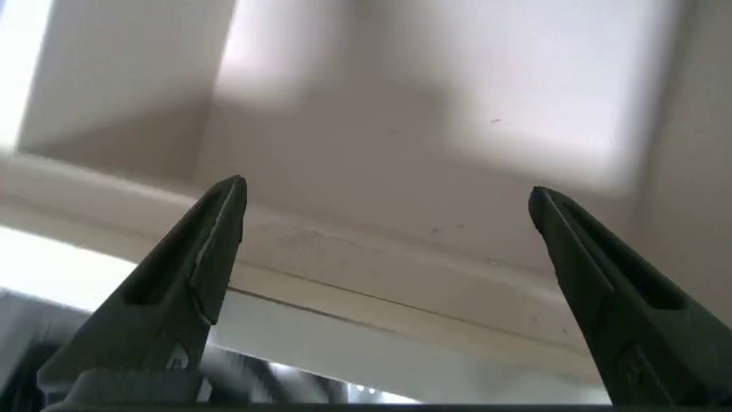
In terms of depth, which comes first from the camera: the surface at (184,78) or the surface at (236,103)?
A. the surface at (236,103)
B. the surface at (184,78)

B

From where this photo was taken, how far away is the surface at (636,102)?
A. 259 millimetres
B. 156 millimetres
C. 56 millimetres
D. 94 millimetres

A

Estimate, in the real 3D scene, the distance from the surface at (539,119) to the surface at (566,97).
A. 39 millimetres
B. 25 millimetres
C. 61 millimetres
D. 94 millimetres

B

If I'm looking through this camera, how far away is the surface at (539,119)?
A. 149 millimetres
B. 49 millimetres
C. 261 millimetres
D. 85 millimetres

C

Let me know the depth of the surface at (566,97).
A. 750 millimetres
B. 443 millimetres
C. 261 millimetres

C

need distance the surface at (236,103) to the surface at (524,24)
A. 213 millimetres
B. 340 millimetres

A

